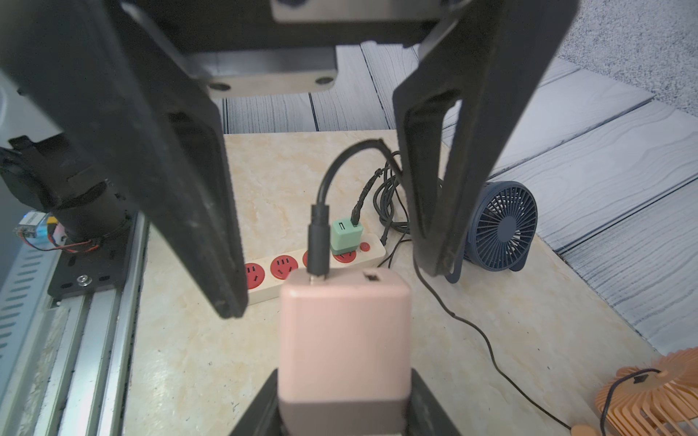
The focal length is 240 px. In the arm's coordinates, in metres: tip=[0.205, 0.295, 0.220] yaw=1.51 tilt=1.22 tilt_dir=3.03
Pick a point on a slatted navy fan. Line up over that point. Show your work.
Slatted navy fan: pixel (504, 222)
Going straight down, the gripper lands at: (347, 372)
Gap right in the picture ≈ 0.242 m
Gap up in the picture ≈ 0.223 m
Picture right, in the arm's axes = (cos(yaw), sin(yaw)) = (cos(1.51), sin(1.51)) = (0.061, 0.998)
Picture up, in the arm's axes = (-sin(yaw), cos(yaw)) = (-0.998, 0.061)
Move = gap right · picture right + gap up · picture up = 0.242 · (0.061, 0.998) + 0.223 · (-0.998, 0.061) = (-0.208, 0.255) m
Goal = tip + move = (0.205, 0.295) + (-0.208, 0.255) = (-0.003, 0.550) m
Distance to move = √((-0.208)² + 0.255²) = 0.329 m
Already lined up (within 0.02 m)? 0.329 ≥ 0.02, so no
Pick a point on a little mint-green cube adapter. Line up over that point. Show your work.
Little mint-green cube adapter: pixel (345, 235)
Going straight down, the gripper lands at: (347, 372)
Gap right in the picture ≈ 0.019 m
Gap up in the picture ≈ 0.196 m
Picture right, in the arm's axes = (cos(yaw), sin(yaw)) = (cos(1.51), sin(1.51)) = (0.061, 0.998)
Picture up, in the arm's axes = (-sin(yaw), cos(yaw)) = (-0.998, 0.061)
Move = gap right · picture right + gap up · picture up = 0.019 · (0.061, 0.998) + 0.196 · (-0.998, 0.061) = (-0.194, 0.031) m
Goal = tip + move = (0.205, 0.295) + (-0.194, 0.031) = (0.011, 0.326) m
Distance to move = √((-0.194)² + 0.031²) = 0.196 m
Already lined up (within 0.02 m)? 0.196 ≥ 0.02, so no
